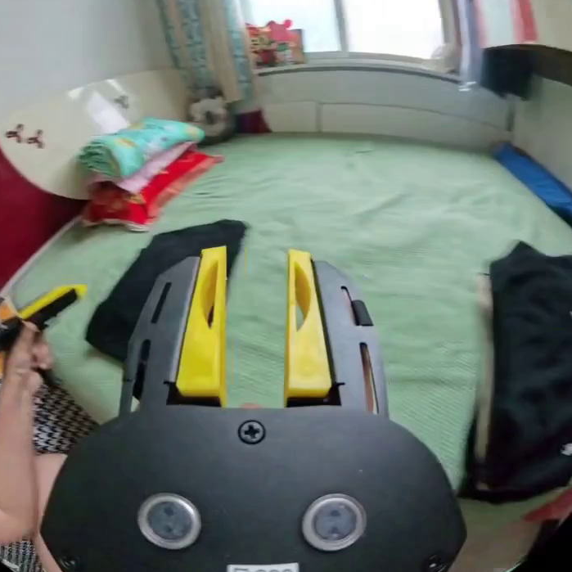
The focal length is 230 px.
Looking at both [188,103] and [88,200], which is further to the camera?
[188,103]

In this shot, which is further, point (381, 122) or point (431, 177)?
point (381, 122)

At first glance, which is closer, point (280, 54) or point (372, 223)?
point (372, 223)

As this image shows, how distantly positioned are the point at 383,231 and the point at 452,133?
1.336 meters

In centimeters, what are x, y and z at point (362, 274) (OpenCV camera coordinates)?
(17.0, -2.3, 49.8)

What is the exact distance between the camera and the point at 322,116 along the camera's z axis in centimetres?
131.6

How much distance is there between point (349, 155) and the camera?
1027 millimetres

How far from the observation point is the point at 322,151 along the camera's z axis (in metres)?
1.088

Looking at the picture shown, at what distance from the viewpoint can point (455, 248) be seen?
513 millimetres

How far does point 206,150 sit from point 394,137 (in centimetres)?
129.1

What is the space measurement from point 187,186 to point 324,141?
0.874 metres

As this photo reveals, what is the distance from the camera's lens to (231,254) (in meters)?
0.526

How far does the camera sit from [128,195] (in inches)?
29.09

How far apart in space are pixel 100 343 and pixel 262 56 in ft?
6.340

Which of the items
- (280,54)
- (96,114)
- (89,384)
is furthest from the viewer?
(280,54)

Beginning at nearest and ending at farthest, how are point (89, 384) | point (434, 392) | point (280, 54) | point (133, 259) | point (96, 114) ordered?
point (434, 392), point (89, 384), point (133, 259), point (96, 114), point (280, 54)

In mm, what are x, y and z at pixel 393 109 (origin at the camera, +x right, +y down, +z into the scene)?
(754, -1135, 1150)

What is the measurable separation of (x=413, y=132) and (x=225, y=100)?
4.451 feet

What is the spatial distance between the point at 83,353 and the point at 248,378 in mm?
423

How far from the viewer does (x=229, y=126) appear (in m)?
1.393

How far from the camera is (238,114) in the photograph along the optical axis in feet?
4.675

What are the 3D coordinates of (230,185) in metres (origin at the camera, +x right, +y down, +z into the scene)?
(-0.234, -0.427, 0.892)

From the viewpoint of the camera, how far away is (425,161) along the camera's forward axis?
3.087ft
